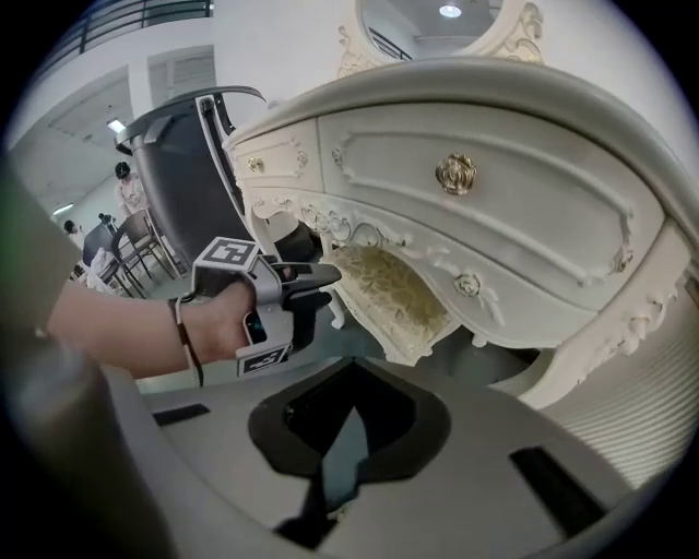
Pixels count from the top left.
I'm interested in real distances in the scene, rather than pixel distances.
Input: how far between the spot at pixel (474, 284) and the spot at pixel (319, 252)
Output: About 1060 millimeters
Input: How far into the scene is the spot at pixel (261, 147), counting from the camera?
Output: About 269 millimeters
Input: Which is the closer of the two, the spot at pixel (474, 284) or the spot at pixel (224, 213)?
Output: The spot at pixel (474, 284)
Input: camera to the spot at pixel (476, 343) longer than camera to the spot at pixel (319, 252)? (yes/no)
Output: No
Input: How much is the distance from the spot at pixel (261, 147) to the spot at pixel (224, 213)?
Output: About 498 millimeters
